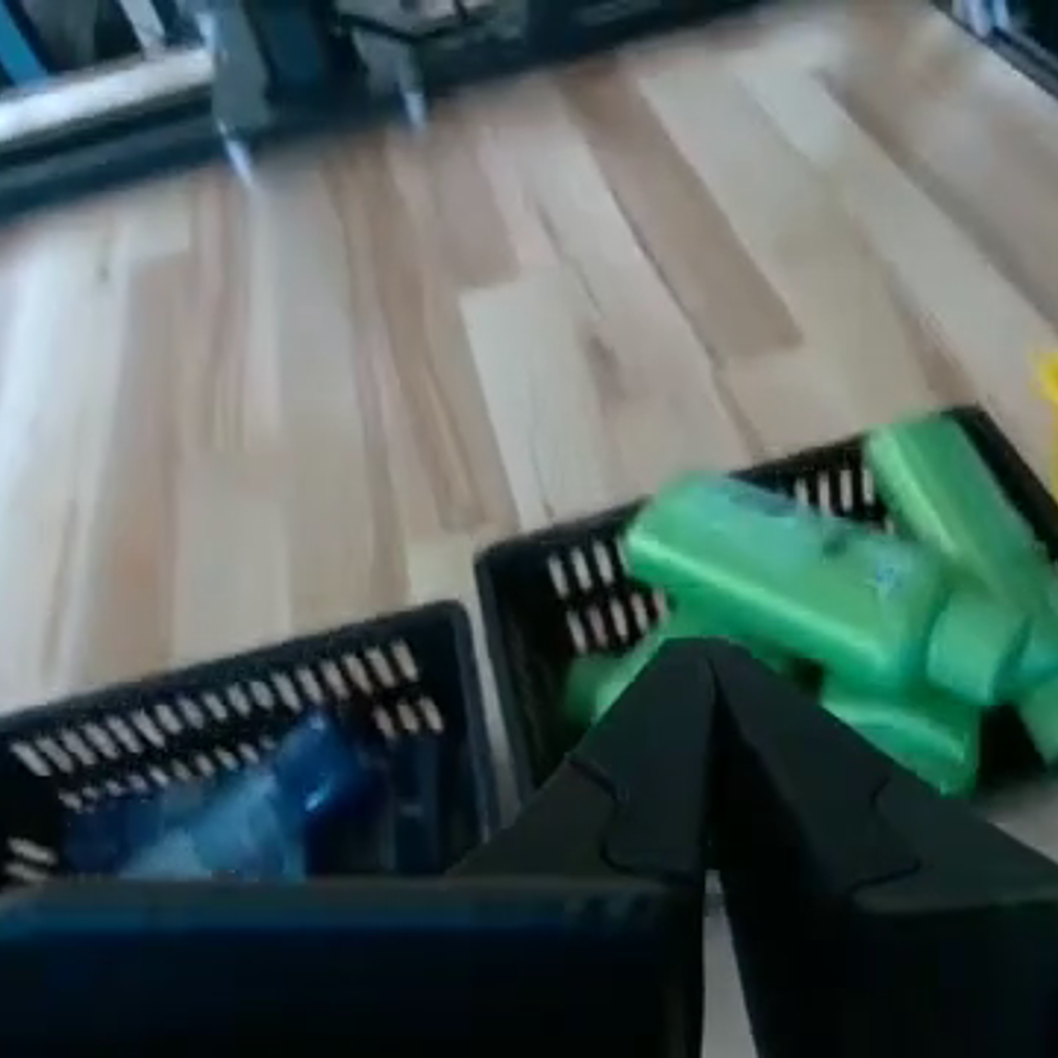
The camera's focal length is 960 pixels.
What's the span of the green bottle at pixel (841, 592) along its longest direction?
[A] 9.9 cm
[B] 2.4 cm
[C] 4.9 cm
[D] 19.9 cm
A
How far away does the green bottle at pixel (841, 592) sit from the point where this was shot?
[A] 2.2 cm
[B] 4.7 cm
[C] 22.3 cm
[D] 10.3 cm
C
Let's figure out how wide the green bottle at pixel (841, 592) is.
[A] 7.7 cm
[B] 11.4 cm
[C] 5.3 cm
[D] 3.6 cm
D
